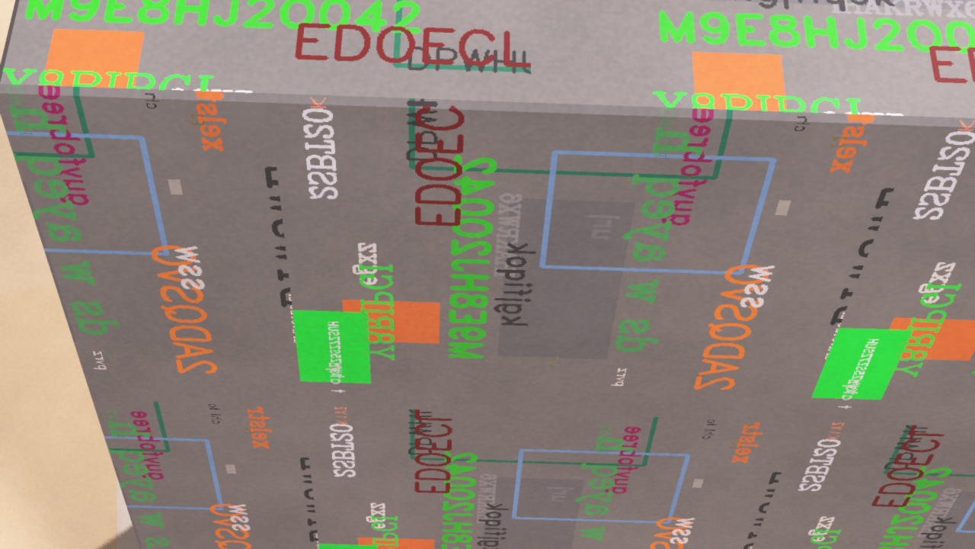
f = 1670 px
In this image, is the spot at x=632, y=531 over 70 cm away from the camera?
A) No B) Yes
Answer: A
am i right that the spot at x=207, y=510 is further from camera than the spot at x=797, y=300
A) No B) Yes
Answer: B
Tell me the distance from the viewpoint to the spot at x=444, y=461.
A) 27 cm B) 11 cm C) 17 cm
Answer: A
